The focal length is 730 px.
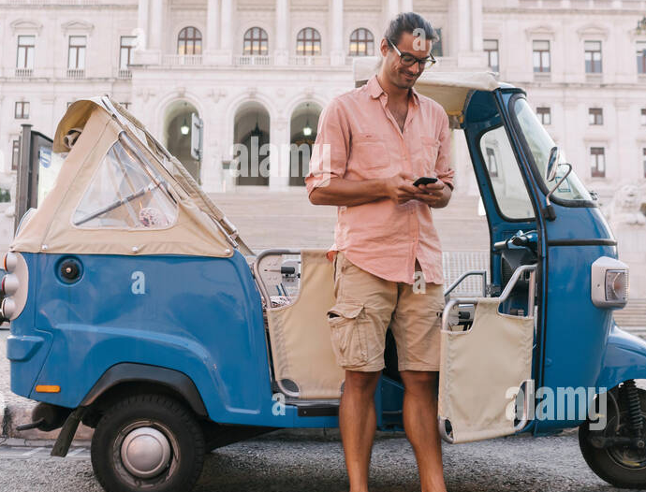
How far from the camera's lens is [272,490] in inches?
143

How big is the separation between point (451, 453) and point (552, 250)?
5.58ft

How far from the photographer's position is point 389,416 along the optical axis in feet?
11.2

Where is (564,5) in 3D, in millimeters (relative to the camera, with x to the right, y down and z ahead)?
(17374, -17464, 52656)

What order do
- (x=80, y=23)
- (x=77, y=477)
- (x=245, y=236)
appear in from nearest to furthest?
(x=77, y=477), (x=245, y=236), (x=80, y=23)

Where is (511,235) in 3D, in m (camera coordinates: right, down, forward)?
(1.02, -0.06, 4.00)

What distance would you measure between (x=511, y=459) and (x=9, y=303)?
2957 millimetres

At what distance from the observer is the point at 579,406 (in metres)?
3.44

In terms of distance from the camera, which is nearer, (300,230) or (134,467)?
(134,467)

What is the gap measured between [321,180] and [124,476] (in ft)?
5.18

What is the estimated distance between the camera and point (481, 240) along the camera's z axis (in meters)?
25.9

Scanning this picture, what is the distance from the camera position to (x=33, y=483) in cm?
363

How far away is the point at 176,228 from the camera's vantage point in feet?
10.8

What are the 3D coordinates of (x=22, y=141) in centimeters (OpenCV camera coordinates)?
(-185, -64, 434)

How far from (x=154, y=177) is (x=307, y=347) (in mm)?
1078

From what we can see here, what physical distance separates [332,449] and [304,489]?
105 cm

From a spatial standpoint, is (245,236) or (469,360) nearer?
(469,360)

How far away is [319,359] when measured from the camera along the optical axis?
3.29 m

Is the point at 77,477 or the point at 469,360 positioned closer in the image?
the point at 469,360

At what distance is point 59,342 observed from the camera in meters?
3.22

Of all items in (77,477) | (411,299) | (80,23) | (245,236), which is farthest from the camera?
(80,23)

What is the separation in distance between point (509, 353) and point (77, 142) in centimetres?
224

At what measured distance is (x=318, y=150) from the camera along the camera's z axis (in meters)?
3.11
